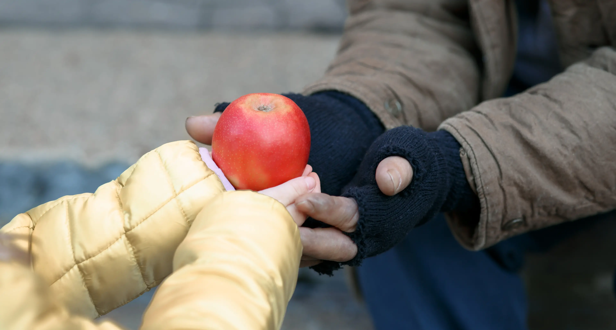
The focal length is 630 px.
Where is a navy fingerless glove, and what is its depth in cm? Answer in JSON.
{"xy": [412, 200], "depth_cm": 49.4}
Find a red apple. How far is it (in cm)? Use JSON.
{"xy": [261, 141], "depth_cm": 47.2}
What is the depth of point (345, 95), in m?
0.60
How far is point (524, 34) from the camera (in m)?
0.67
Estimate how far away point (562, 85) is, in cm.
52.4
